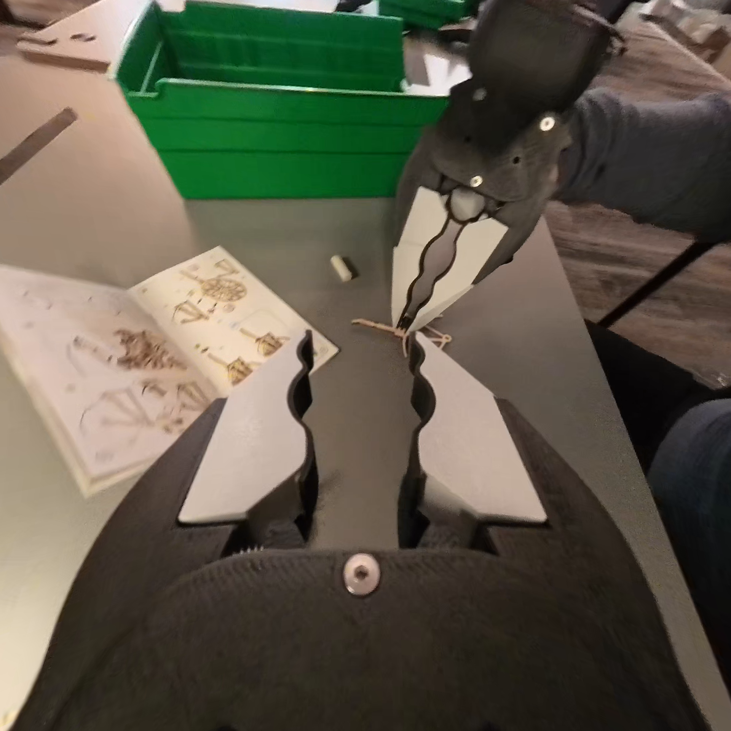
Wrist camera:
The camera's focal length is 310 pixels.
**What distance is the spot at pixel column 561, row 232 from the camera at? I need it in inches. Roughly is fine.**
61

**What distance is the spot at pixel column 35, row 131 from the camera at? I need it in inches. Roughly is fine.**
14

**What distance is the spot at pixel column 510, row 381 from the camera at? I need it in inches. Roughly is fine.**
10

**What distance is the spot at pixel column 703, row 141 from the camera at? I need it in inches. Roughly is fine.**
9

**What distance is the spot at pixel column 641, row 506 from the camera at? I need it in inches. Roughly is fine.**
8

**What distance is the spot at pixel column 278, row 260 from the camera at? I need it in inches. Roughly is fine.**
11

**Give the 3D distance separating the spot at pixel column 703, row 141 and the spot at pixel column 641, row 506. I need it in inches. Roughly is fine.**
11

